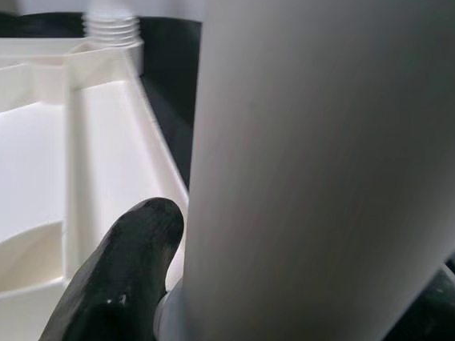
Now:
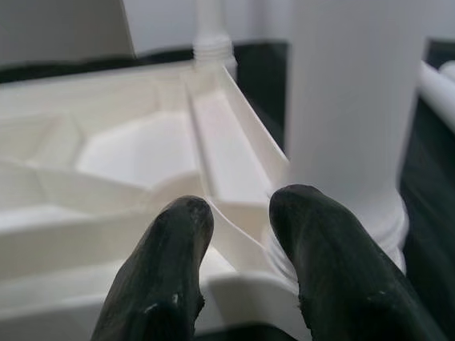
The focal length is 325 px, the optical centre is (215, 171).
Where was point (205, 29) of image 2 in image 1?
out of view
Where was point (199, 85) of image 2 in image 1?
[89, 69]
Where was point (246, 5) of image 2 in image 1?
out of view
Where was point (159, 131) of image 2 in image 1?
[24, 135]
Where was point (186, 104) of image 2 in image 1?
[69, 95]
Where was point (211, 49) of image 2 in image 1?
[107, 23]
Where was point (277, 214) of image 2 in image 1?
on the gripper
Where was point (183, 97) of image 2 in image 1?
[66, 84]
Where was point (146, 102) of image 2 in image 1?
[13, 87]
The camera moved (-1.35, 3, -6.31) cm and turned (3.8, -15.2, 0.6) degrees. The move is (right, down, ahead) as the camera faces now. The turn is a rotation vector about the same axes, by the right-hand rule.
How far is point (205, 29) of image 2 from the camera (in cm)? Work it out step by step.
Match in image 1: out of view, so can't triangulate
Estimated depth: about 39.8 cm
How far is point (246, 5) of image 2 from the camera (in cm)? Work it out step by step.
Match in image 1: out of view, so can't triangulate
Estimated depth: about 48.5 cm
